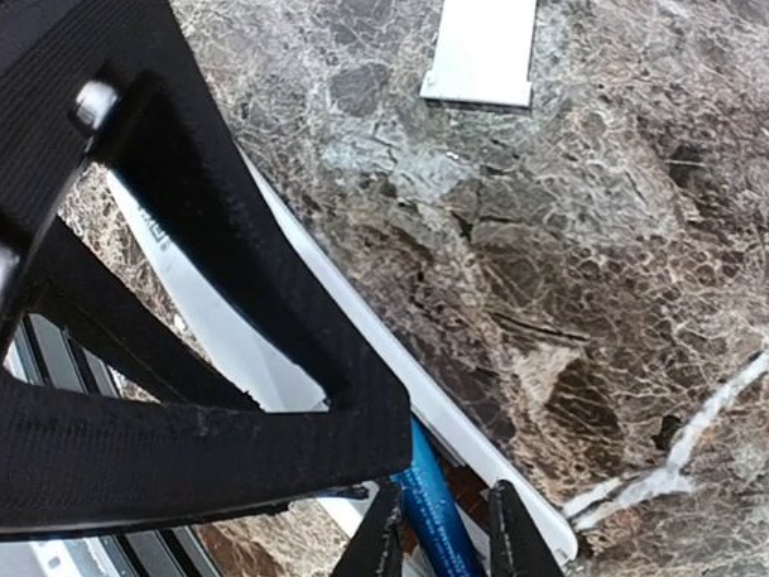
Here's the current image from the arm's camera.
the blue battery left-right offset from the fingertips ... 4 millimeters to the left
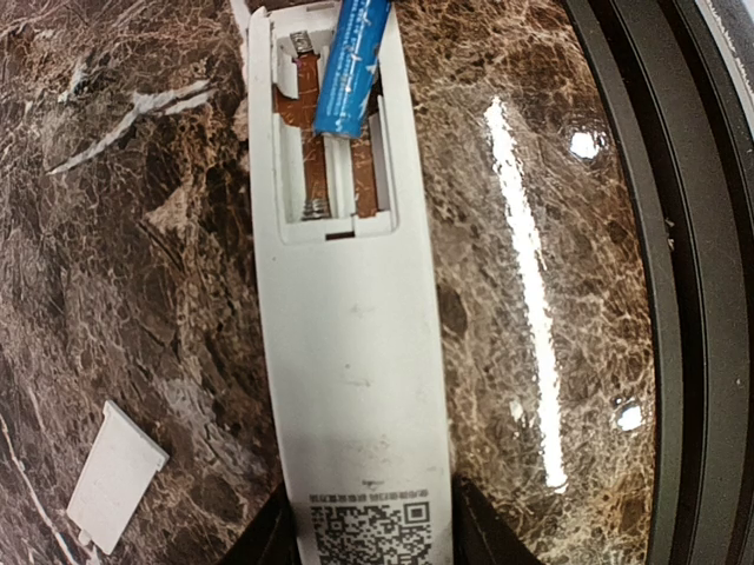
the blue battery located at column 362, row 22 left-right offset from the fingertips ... 4 millimeters to the left
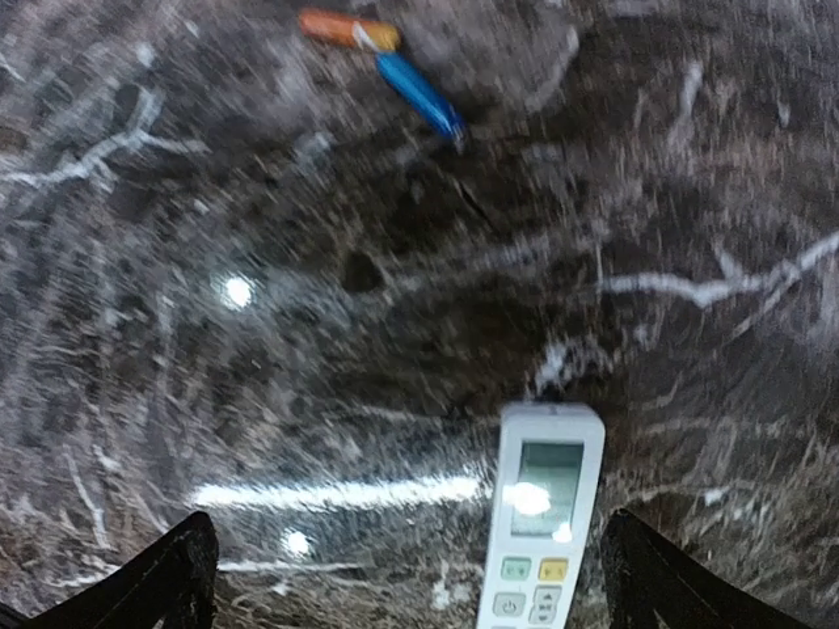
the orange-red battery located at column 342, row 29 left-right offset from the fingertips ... 27 millimeters to the left
